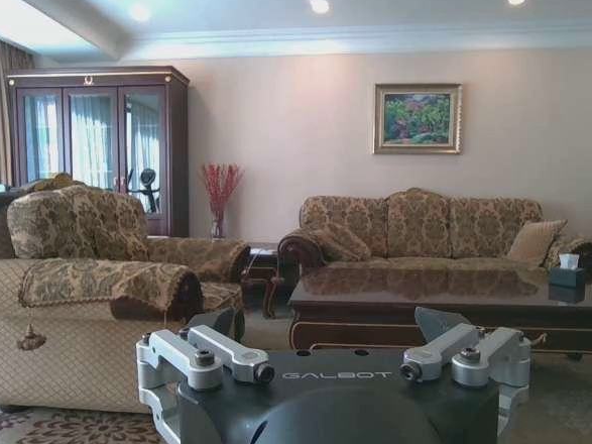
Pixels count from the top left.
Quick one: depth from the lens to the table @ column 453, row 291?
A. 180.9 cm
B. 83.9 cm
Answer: A
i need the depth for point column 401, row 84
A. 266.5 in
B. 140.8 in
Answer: B
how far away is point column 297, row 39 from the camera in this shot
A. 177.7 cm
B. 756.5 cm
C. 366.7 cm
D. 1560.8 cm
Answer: C
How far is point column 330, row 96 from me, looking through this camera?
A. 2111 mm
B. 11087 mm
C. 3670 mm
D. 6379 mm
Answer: C
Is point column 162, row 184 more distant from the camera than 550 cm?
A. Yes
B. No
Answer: B
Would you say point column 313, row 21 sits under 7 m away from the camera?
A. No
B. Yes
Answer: B
